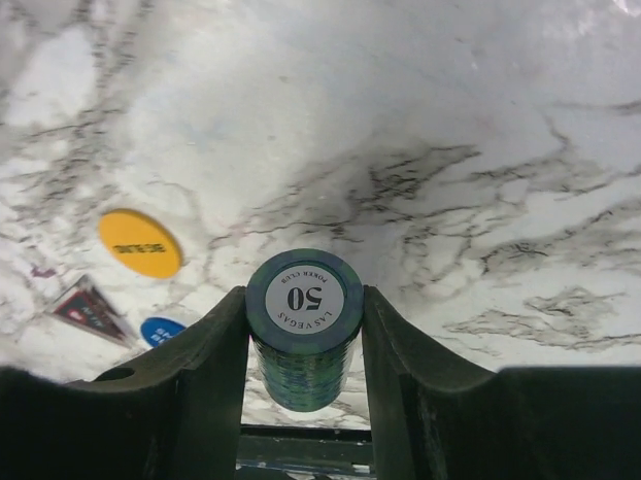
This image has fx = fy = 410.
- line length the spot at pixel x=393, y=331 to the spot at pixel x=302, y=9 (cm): 10
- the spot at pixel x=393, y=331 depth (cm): 10
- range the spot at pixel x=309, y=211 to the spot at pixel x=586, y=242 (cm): 11
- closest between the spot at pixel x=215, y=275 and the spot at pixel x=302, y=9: spot at pixel x=302, y=9
